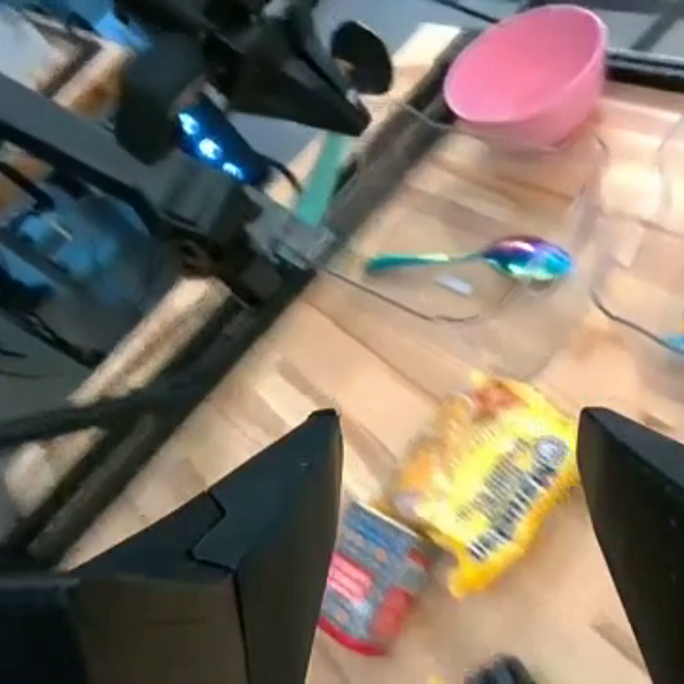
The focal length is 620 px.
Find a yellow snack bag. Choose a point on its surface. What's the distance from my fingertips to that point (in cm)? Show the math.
Where the fingertips would meet: pixel (474, 446), depth ≈ 10.9 cm
Yellow snack bag: pixel (487, 474), depth ≈ 39.4 cm
Forward = object depth - fingertip depth = 39.4 - 10.9 = 28.5 cm
Right of the fingertips ≈ 3.6 cm
Down from the fingertips ≈ 6.6 cm
Total distance = sqrt(forward^2 + right^2 + down^2) = sqrt(28.5^2 + 3.6^2 + 6.6^2) = 29.5 cm
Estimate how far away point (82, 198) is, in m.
2.721
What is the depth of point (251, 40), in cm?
30.7
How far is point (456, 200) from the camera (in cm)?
60.6
